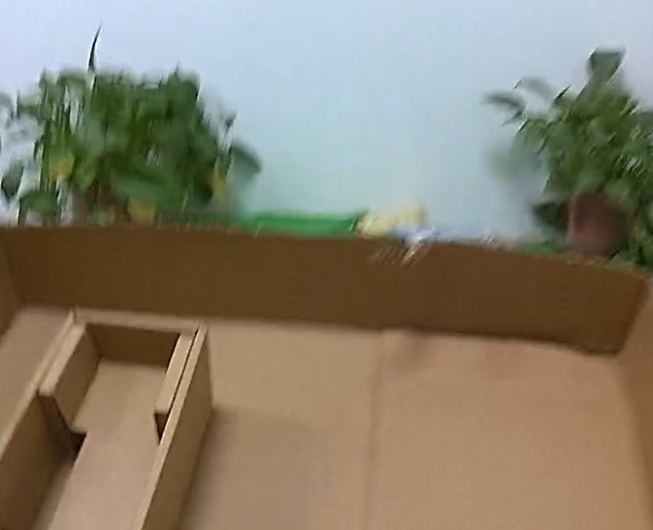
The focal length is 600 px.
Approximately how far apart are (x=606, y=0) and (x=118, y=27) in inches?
40.64

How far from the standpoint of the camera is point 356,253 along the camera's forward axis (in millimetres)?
382

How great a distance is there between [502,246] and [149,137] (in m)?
0.804

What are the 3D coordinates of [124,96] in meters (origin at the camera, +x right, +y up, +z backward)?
(-0.380, 0.344, -1.099)

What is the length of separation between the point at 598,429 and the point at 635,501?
0.182 ft

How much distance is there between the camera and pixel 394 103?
1186 mm

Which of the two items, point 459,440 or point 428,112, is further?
point 428,112

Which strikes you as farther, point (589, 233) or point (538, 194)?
point (538, 194)

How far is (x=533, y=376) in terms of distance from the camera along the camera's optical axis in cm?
37.6

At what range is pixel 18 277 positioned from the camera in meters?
0.412

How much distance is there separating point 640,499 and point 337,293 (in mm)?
236

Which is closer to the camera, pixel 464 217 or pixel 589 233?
pixel 589 233

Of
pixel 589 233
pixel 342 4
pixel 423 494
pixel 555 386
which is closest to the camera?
pixel 423 494

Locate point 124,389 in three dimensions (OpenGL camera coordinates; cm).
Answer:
(-11.2, -6.9, -31.5)

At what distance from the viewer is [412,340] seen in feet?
1.311

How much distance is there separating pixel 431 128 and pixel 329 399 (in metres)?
0.937

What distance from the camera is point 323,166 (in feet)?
4.081

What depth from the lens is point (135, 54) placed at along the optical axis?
120.4 centimetres

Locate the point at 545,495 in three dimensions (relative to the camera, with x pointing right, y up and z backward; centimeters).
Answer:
(12.9, -12.2, -30.3)

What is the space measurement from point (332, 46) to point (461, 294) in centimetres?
90.4

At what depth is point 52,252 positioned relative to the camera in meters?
0.402

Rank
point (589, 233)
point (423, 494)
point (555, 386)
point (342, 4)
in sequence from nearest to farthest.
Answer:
point (423, 494), point (555, 386), point (589, 233), point (342, 4)

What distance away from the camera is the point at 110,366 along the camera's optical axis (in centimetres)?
32.7
